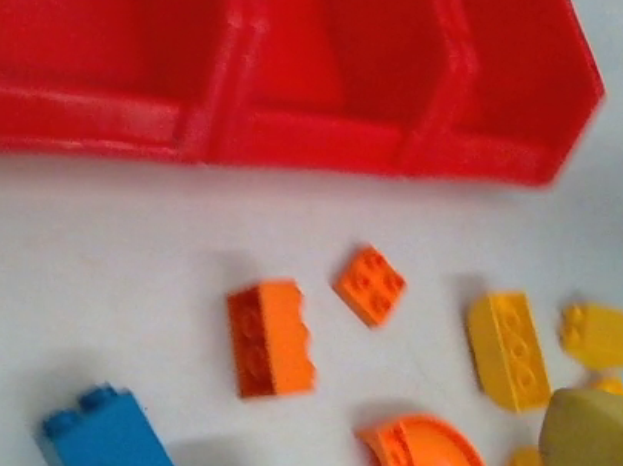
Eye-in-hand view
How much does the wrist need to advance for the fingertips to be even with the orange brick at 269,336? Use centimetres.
approx. 13.2 cm
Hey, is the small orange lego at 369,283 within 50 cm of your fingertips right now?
yes
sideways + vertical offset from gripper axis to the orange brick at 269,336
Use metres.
right 0.015 m, then down 0.089 m
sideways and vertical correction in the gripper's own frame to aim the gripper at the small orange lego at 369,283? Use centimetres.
right 6.9 cm, then down 10.1 cm
